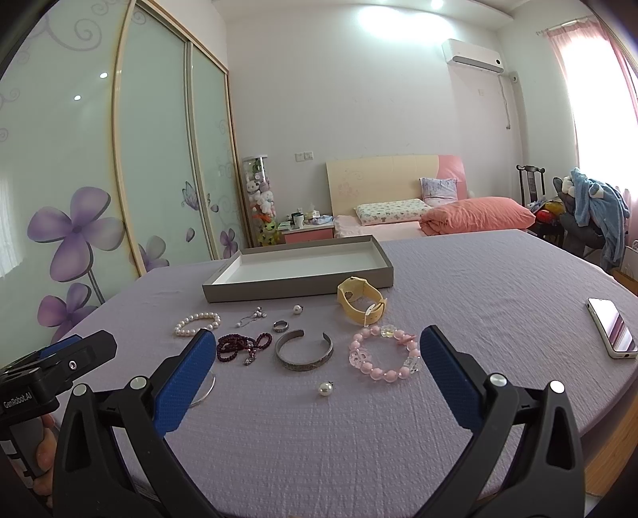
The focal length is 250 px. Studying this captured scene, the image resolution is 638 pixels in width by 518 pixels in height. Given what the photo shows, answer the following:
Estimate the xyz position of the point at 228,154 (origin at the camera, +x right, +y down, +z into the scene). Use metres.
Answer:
(-0.865, -1.001, 2.107)

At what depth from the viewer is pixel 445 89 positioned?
2001 mm

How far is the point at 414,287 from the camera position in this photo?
376mm

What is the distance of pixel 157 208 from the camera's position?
1094 mm

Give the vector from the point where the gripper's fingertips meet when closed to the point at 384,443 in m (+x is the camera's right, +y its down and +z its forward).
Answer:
(0.050, 0.107, 0.016)

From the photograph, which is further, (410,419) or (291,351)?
(291,351)

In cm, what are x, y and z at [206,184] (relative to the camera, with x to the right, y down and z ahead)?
(-83.5, -55.5, 165.2)

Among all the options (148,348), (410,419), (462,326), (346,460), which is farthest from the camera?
(148,348)

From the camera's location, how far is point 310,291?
1.288ft

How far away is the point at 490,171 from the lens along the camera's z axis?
227.7cm

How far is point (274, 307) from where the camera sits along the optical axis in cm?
37.7

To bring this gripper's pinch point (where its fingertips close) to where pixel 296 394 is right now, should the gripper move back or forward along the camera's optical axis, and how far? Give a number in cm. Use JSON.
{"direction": "forward", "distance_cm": 8.0}

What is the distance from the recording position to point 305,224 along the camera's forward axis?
7.487 ft

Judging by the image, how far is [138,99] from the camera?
0.807 meters

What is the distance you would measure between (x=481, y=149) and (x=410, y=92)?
1.064 metres

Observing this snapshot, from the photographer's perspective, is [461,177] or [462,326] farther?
[461,177]

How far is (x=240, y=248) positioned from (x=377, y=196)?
1.425 meters

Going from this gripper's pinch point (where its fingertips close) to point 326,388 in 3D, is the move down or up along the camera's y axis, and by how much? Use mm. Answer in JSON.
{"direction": "down", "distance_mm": 82}

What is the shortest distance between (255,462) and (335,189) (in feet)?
7.779

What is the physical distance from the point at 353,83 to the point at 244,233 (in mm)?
1952

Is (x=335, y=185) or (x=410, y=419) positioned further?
(x=335, y=185)

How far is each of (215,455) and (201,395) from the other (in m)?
0.080

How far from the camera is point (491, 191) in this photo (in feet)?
7.710

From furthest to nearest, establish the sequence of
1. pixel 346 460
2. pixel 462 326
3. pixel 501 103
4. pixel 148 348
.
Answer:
pixel 501 103
pixel 148 348
pixel 462 326
pixel 346 460

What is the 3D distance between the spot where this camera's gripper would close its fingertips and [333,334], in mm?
175

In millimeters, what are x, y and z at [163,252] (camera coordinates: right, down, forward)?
(-829, -34, 1133)

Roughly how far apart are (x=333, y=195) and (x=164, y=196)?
1.595 meters
